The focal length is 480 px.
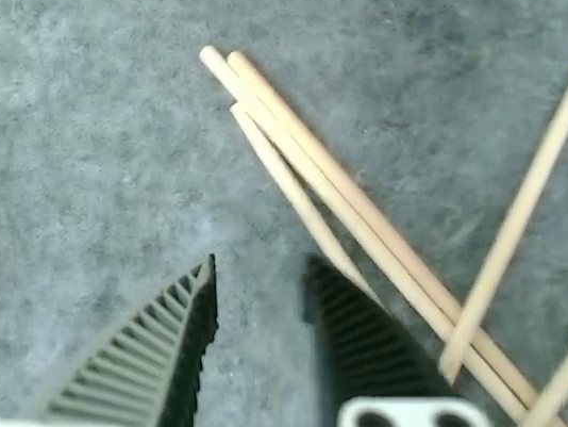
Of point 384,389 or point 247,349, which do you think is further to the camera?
point 247,349

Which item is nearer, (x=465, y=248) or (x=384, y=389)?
(x=384, y=389)

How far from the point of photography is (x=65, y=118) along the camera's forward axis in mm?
162

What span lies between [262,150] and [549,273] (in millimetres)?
97

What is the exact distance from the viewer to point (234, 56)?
15.7cm

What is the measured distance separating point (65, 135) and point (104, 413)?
0.111m

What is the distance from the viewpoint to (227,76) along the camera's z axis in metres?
0.158

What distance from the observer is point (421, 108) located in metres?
0.155

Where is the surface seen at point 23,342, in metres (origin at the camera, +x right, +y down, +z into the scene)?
(-0.088, 0.043, 0.161)

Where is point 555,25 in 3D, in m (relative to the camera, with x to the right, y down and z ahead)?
(0.084, -0.058, 0.150)

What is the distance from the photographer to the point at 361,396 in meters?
0.083

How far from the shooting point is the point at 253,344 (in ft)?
0.520

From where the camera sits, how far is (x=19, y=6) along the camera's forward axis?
163 mm

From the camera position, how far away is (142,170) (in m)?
0.160

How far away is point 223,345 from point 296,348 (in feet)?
0.078

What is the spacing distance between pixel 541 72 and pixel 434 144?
0.038m

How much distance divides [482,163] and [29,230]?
0.493ft

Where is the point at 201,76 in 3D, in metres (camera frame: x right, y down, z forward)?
(-0.028, -0.046, 0.160)

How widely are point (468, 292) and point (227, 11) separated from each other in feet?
0.396

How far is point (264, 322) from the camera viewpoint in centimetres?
15.8

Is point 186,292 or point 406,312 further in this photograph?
point 406,312
